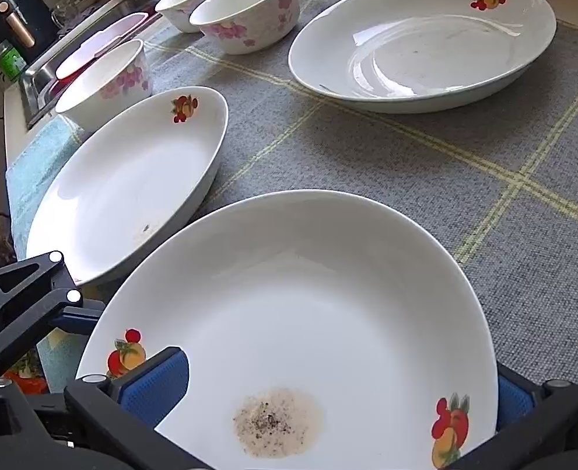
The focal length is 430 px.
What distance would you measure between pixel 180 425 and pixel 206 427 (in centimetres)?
1.4

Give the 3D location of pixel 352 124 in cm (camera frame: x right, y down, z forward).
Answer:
(3.8, -6.7, 25.7)

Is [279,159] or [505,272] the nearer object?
[505,272]

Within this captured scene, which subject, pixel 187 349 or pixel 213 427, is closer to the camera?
pixel 213 427

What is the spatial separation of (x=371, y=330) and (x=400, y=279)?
0.02 metres

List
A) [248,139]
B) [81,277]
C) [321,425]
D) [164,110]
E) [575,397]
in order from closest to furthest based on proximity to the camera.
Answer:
[575,397] → [321,425] → [81,277] → [248,139] → [164,110]

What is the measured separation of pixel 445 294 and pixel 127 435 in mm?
109

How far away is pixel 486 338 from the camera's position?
0.12 meters

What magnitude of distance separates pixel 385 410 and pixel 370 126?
16.5 cm

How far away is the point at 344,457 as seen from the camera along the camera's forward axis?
5.49 inches

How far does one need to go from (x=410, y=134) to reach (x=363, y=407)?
0.15 m

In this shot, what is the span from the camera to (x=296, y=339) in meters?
0.18

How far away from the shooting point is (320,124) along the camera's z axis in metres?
0.27

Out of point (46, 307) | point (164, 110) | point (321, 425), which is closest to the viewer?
point (321, 425)

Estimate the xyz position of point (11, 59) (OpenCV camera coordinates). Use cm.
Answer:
(-80.4, -50.7, 99.1)

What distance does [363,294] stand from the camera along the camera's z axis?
171mm

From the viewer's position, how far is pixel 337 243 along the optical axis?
0.18 m

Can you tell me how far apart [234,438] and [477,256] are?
0.13 m

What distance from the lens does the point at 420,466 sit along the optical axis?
0.399 feet

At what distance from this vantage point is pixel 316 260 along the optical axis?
18.6cm

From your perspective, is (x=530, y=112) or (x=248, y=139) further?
(x=248, y=139)

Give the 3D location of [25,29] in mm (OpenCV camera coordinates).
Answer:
(-775, -597, 990)

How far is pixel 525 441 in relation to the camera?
6.0cm
